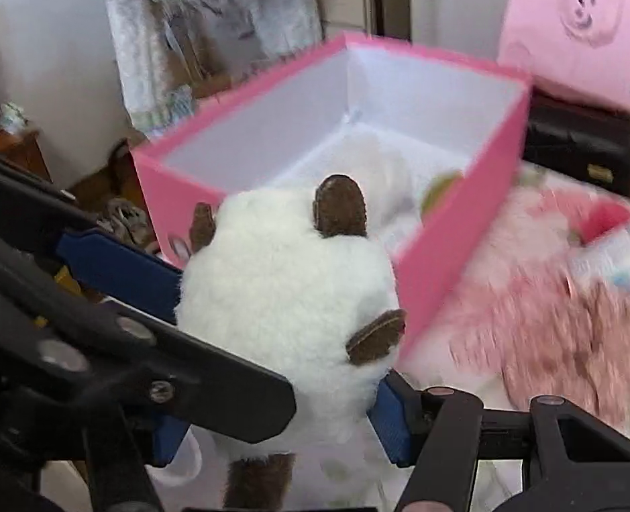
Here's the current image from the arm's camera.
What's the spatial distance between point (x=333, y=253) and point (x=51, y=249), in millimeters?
96
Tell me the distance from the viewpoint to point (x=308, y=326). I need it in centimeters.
11
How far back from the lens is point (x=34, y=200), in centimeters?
14
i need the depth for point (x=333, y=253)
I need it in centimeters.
12
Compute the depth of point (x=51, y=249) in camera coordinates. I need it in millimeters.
151
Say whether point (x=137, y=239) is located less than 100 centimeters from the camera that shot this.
no
